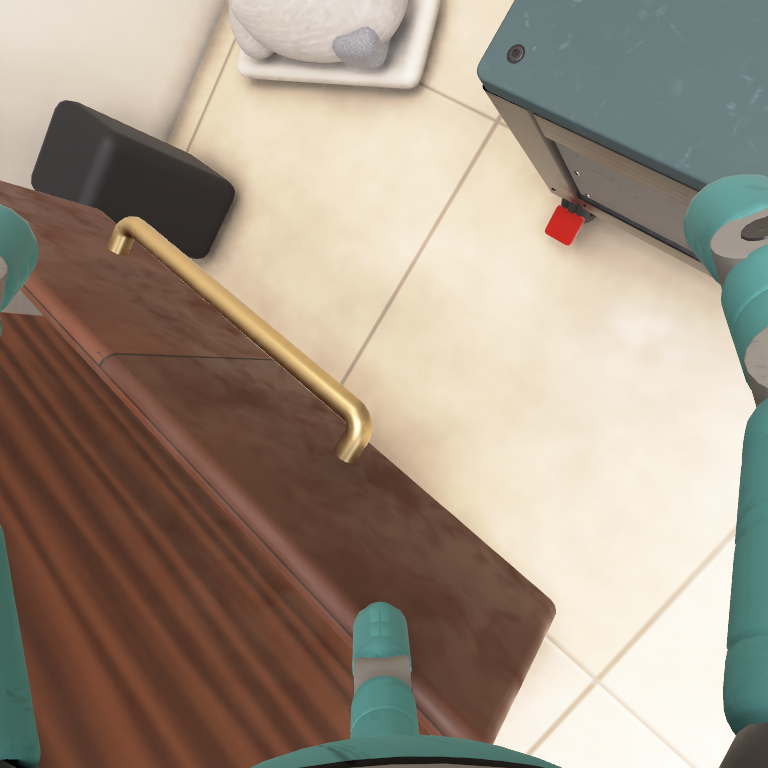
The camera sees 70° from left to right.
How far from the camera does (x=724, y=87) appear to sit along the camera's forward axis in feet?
0.900

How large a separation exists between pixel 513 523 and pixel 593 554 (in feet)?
0.296

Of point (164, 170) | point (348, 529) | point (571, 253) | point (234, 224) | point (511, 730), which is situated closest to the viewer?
point (348, 529)

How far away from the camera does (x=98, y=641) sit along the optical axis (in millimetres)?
322

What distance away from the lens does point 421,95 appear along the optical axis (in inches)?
26.64

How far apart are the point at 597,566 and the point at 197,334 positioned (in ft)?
1.555

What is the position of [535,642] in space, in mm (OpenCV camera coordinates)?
(84, 142, 299)

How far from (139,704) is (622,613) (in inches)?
18.90

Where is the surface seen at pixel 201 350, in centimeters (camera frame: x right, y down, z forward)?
(-13.2, -2.4, 39.3)

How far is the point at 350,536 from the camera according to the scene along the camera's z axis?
29.1 cm

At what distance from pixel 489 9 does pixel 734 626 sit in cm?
74.1

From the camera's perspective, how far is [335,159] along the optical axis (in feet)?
2.418

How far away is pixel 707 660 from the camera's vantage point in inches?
21.28

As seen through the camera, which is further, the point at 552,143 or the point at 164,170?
the point at 164,170

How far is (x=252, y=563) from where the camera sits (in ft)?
1.467

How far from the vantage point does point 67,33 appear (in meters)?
0.699

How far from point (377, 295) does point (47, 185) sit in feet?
1.417

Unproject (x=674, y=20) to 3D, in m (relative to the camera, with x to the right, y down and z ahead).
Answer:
(0.152, -0.190, 0.284)

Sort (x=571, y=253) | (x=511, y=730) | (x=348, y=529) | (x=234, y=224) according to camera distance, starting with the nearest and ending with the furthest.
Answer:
(x=348, y=529) → (x=571, y=253) → (x=511, y=730) → (x=234, y=224)

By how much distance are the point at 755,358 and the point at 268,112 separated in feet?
2.740

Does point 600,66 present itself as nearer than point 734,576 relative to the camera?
No

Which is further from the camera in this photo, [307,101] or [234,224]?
[234,224]

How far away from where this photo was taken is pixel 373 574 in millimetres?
273
